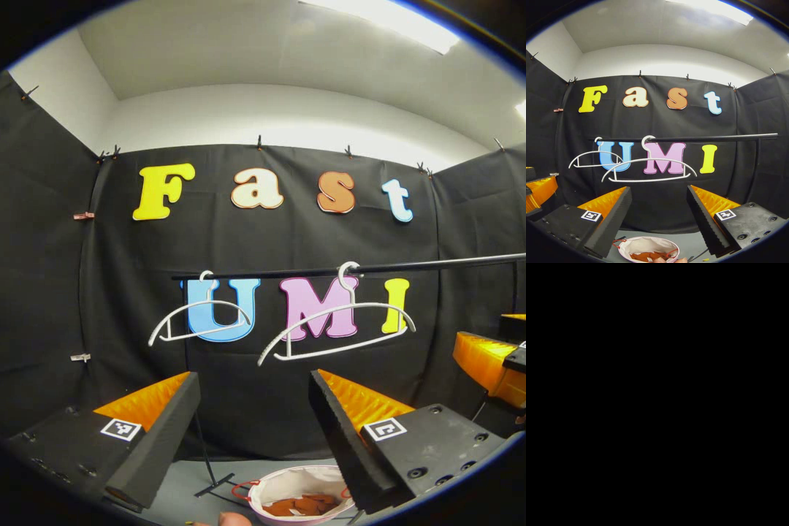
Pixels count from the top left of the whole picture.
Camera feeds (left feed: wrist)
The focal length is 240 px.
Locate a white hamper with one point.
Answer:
[291,478]

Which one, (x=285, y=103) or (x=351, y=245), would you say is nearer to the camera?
(x=351, y=245)

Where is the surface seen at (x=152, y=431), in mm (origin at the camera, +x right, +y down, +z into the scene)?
(-48, 85, 68)

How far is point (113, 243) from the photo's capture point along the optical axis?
2.931 feet

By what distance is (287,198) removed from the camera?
1054 mm

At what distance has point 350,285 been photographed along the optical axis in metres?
0.975

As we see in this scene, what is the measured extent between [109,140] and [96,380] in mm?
1676

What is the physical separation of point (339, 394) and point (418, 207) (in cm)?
138.6

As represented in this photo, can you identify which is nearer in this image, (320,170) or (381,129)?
(320,170)

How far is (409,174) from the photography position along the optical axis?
1162 mm

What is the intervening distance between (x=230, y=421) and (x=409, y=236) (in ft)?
4.512

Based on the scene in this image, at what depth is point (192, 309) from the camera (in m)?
0.915

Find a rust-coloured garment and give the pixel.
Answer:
(305, 504)

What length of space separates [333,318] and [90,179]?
1.406 metres

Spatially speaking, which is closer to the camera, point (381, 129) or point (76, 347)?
point (76, 347)

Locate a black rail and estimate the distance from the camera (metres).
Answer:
[444, 263], 0.339 metres

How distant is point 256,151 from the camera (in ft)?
3.511

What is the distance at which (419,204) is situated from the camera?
110.6 centimetres

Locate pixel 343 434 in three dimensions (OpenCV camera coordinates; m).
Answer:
(0.036, 0.083, 0.069)

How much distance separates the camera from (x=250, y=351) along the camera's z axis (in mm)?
891
